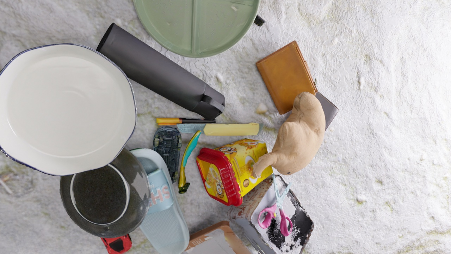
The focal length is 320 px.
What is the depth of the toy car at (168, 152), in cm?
64.1
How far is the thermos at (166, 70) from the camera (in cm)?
58.0
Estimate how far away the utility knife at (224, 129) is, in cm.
67.0
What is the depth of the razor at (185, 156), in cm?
64.5
